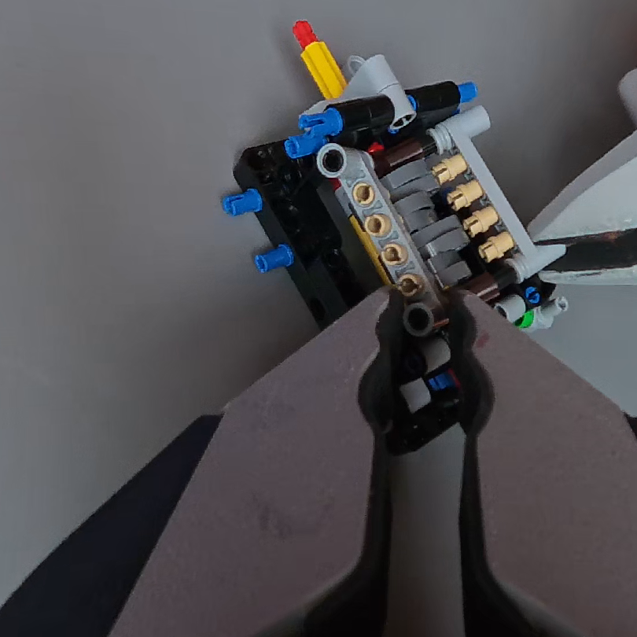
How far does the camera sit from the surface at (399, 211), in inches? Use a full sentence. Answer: The surface at (399, 211) is at a depth of 6.1 inches.
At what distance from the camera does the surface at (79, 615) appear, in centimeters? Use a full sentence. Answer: The surface at (79, 615) appears at a camera distance of 7.1 centimeters.
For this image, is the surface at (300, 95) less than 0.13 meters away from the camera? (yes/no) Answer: No.
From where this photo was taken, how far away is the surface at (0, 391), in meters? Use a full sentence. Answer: The surface at (0, 391) appears at a camera distance of 0.137 meters.
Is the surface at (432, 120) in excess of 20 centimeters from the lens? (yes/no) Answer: No.
